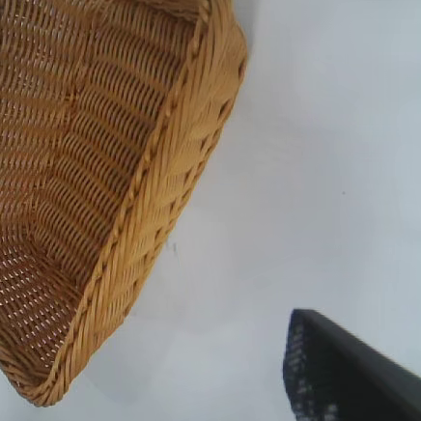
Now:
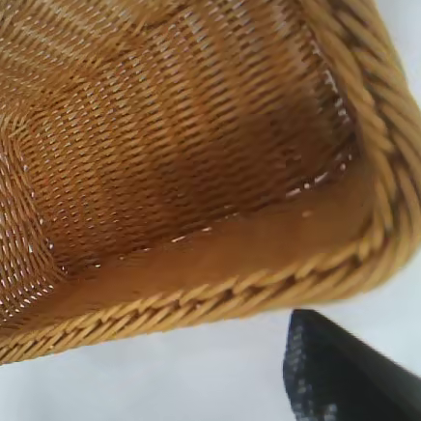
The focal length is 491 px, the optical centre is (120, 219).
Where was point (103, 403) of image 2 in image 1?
out of view
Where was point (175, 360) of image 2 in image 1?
[173, 389]
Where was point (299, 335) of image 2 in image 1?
on the gripper
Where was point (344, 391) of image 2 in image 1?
on the gripper
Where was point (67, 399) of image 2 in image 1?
out of view
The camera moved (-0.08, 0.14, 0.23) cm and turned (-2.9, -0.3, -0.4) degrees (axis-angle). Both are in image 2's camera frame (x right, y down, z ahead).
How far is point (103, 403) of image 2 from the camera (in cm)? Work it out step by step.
Same point in image 1: out of view, so can't triangulate
Depth ≈ 38.4 cm
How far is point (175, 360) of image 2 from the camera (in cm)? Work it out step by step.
Same point in image 1: (173, 389)
Lens distortion: small
Corrected for the turn = (173, 389) rotated by (2.9, 0.3, 0.4) degrees = (174, 362)
Parallax in y = 362 - 360 = 2 px, too small to triangulate
Depth ≈ 33.0 cm
